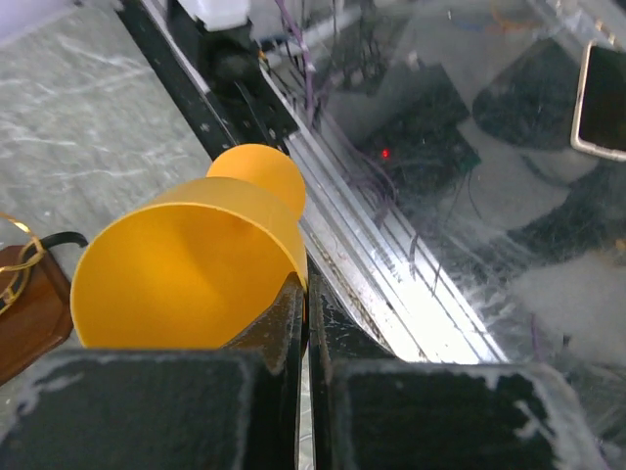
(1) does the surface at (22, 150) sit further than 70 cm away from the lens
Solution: no
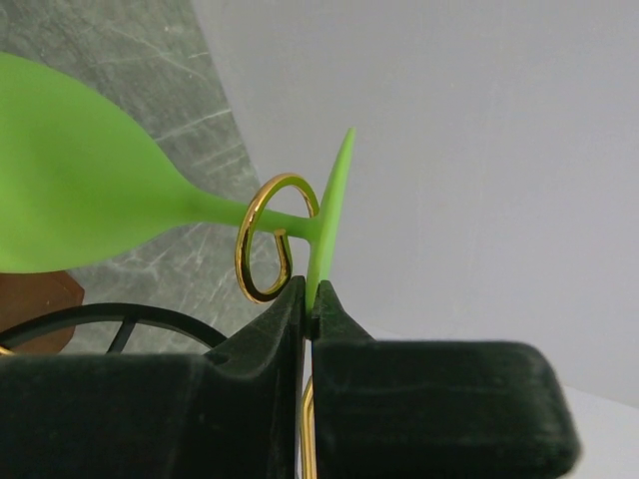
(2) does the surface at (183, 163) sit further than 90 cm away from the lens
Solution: no
